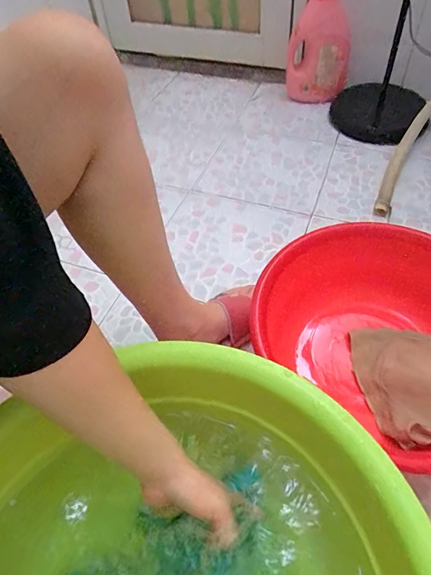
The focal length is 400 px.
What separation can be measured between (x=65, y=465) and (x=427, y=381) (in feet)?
1.633

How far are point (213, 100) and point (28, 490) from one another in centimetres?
103.9

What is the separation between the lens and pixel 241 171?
1001 millimetres

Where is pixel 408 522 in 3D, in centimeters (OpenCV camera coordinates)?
(17.4, 21.1, 37.3)

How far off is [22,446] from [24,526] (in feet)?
0.269

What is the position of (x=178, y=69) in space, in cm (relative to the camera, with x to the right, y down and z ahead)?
(-11.7, -68.2, 122.4)

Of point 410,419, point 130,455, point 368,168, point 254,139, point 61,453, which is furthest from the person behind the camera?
point 254,139

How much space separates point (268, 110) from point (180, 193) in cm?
36.5

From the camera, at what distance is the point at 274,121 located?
1056 mm

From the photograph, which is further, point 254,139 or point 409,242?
point 254,139

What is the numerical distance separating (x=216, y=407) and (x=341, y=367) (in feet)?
0.901

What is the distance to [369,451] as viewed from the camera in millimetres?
405

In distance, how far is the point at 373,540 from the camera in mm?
398

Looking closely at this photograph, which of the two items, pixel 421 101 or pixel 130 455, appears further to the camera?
pixel 421 101

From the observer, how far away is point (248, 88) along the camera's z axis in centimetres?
111.5

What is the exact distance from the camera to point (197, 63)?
1.256 meters

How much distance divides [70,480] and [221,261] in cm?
47.4

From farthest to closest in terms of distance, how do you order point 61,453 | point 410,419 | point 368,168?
point 368,168, point 410,419, point 61,453

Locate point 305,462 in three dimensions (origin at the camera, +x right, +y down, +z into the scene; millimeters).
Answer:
(100, 193, 460)

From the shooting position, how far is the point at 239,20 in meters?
1.146

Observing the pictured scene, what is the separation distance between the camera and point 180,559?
40.3 centimetres

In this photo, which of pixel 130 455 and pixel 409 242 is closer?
pixel 130 455

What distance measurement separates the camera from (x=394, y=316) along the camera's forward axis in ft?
2.318
